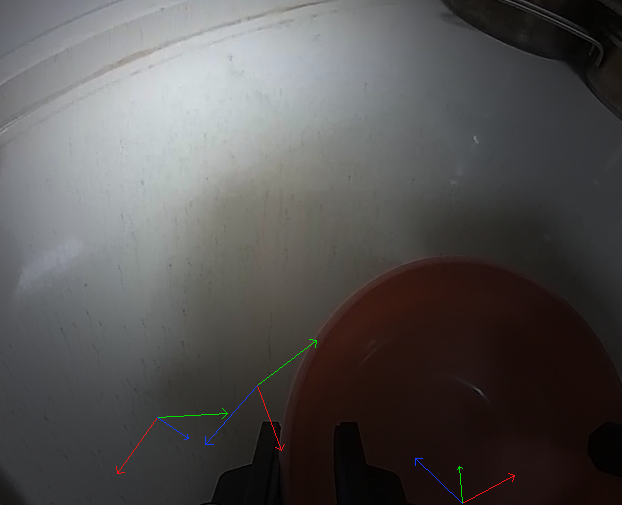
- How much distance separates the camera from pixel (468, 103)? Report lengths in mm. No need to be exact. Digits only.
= 318
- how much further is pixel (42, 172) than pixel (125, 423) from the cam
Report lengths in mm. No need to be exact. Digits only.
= 89
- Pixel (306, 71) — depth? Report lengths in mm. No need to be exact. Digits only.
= 325
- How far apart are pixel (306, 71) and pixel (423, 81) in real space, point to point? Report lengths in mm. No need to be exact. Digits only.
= 97
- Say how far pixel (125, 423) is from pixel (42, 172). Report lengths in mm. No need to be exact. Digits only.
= 196
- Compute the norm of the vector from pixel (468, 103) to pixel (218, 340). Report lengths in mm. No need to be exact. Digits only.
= 270
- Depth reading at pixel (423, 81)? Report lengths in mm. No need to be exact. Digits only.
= 331
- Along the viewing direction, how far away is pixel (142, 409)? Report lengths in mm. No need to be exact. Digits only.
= 171
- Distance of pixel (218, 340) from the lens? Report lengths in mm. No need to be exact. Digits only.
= 192
